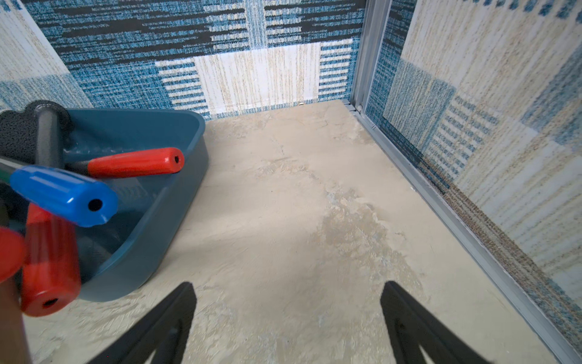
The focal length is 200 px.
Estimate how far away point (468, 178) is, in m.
0.28
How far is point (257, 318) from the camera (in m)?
0.20
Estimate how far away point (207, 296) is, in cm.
21.2
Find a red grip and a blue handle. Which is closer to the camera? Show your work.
Red grip: pixel (162, 161), depth ≈ 20.8 cm
Blue handle: pixel (75, 197), depth ≈ 11.3 cm
Comparison: 11.3 < 20.8
Answer: blue handle
